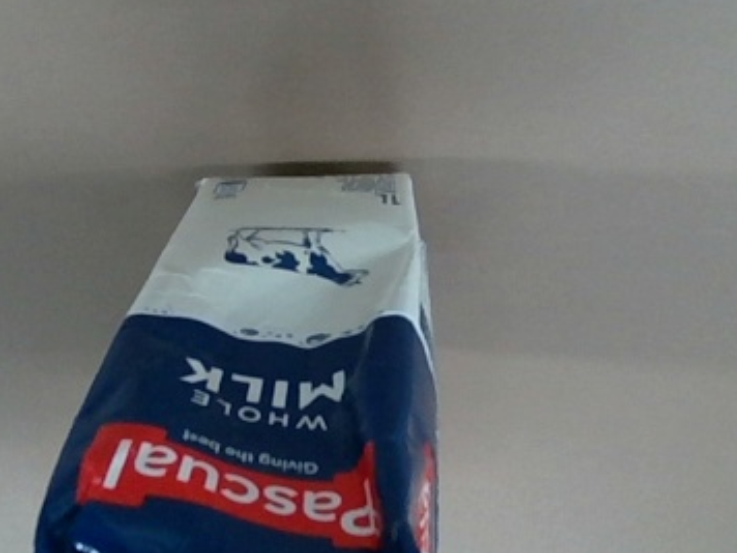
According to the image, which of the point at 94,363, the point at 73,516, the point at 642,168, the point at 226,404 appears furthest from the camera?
the point at 94,363

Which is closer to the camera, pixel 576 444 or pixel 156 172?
pixel 156 172

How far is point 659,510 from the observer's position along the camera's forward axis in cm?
36.9

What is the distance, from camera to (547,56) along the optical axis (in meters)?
0.274

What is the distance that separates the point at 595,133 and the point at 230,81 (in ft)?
0.421

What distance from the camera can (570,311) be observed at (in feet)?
1.053

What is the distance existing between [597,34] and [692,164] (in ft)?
0.192

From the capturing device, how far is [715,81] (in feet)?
0.901

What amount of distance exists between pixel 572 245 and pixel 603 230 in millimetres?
12

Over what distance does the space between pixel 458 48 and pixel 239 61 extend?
0.247 ft

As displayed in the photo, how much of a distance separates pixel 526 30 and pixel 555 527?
0.229m

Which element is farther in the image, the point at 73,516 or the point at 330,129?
the point at 330,129

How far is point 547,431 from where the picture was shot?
0.351 m

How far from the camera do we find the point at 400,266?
0.225 meters

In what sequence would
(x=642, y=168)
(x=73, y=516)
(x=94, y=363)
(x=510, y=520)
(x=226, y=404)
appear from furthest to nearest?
1. (x=510, y=520)
2. (x=94, y=363)
3. (x=642, y=168)
4. (x=226, y=404)
5. (x=73, y=516)

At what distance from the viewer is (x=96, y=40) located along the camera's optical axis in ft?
0.917

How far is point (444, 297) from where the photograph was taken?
32.1 cm

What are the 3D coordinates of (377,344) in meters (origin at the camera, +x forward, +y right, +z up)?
(0.183, 0.002, -0.016)

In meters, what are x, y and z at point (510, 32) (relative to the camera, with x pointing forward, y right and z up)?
(0.271, 0.046, 0.080)

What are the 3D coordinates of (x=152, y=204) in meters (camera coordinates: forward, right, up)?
(0.310, -0.085, 0.028)

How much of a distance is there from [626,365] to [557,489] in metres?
0.073

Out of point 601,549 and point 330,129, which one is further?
point 601,549

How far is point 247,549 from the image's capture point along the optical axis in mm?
127
